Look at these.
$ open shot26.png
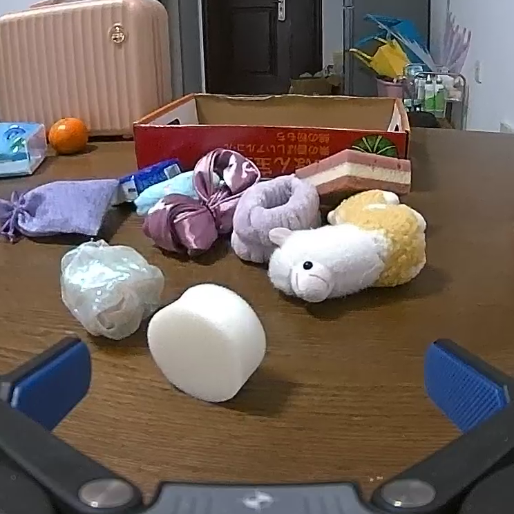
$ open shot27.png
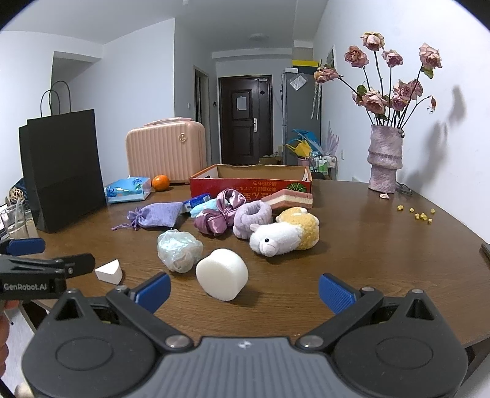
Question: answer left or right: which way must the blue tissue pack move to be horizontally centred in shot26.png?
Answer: right

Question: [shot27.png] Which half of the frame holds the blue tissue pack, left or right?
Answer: left

